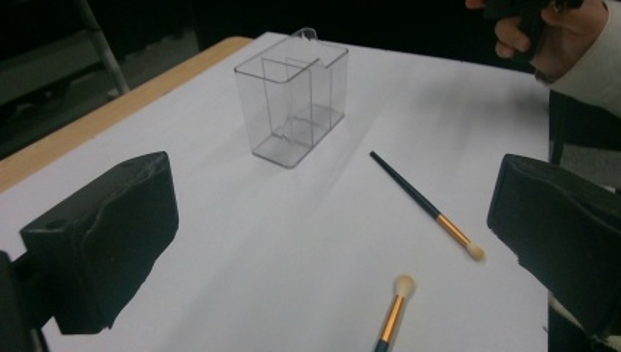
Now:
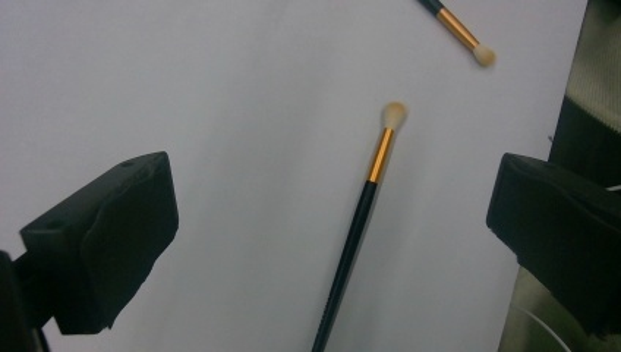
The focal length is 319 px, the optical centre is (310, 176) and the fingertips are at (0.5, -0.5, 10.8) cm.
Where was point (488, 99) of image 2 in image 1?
[483, 285]
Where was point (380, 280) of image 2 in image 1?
out of view
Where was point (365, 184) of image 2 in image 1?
[378, 342]
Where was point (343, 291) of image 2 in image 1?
out of view
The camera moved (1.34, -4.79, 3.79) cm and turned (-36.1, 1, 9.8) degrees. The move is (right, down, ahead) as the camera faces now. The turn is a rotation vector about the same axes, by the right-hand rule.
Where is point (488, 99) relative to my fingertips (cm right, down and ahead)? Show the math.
In image 1: (483, 285)
Lens distortion: small
With the camera's turn undone = (483, 285) rotated by (36.1, -1, -9.8) degrees = (477, 46)
Parallax in y = 46 - 99 = -53 px
Pixels from centre = 46 - 176 = -130 px
Depth = (focal length * move down - pixels from centre * move ahead) / parallax = (319 * (-4.79) - (-130) * 3.79) / (-53) = (-1528.01 - (-492.7)) / (-53) = -1035.31 / (-53) = 19.5 cm
Right of the camera = (x - centre x) * depth / focal length = (488 - 310) * 19.5 / 319 = 10.9 cm
Down from the camera = (y - centre y) * depth / focal length = (99 - 176) * 19.5 / 319 = -4.7 cm
Offset = (right, down, depth) - fingertips = (10.9, -4.7, 19.5) - (0.5, -0.5, 10.8) = (10.4, -4.2, 8.7) cm
Between the fingers? no
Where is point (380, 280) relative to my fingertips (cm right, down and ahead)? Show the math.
In image 1: out of view, so can't triangulate
Depth ~ 19.1 cm
Right of the camera = (x - centre x) * depth / focal length = (380 - 310) * 19.1 / 319 = 4.2 cm
Down from the camera = (y - centre y) * depth / focal length = (280 - 176) * 19.1 / 319 = 6.2 cm
Offset = (right, down, depth) - fingertips = (4.2, 6.2, 19.1) - (0.5, -0.5, 10.8) = (3.7, 6.7, 8.3) cm
Between the fingers? no
